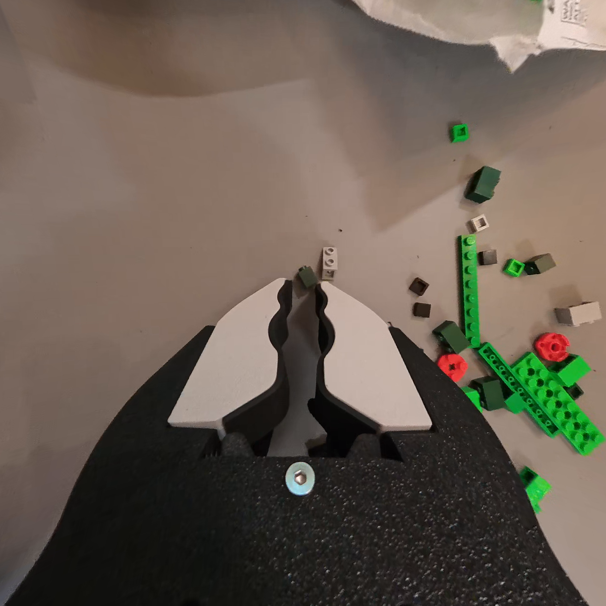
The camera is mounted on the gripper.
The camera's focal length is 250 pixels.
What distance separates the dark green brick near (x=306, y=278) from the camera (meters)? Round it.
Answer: 0.14
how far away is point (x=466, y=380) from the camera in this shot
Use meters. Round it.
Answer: 0.15
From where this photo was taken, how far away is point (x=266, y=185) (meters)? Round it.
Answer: 0.15
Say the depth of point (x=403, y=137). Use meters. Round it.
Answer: 0.15
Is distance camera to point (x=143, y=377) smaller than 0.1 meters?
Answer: Nope
